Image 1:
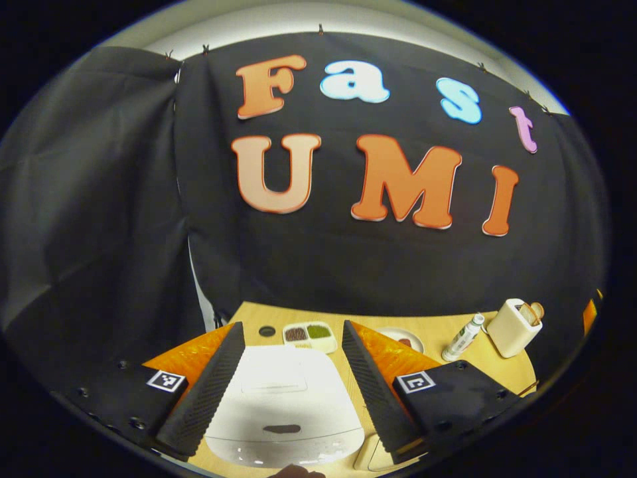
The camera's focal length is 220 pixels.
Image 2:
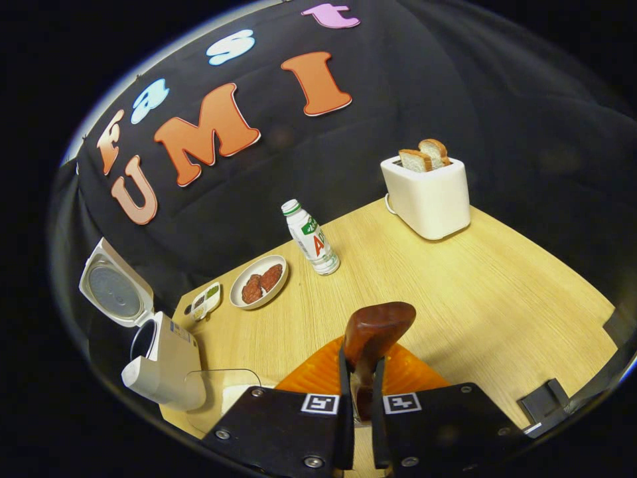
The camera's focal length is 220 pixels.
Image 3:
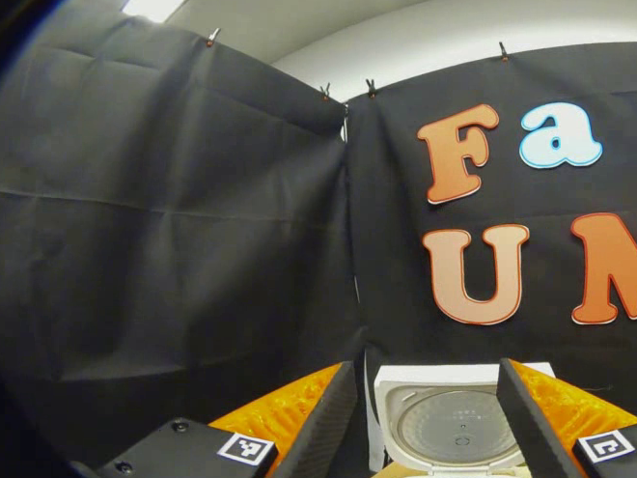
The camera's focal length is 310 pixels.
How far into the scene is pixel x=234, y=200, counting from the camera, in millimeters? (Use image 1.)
746 mm

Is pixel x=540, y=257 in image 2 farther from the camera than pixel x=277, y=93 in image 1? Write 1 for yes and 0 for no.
0

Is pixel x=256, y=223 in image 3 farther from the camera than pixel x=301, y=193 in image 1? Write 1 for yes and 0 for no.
1

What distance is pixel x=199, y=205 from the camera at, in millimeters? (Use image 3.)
715 mm

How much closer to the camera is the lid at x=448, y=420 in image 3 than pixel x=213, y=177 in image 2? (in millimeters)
343 mm

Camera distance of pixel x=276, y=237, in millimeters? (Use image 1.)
726 mm

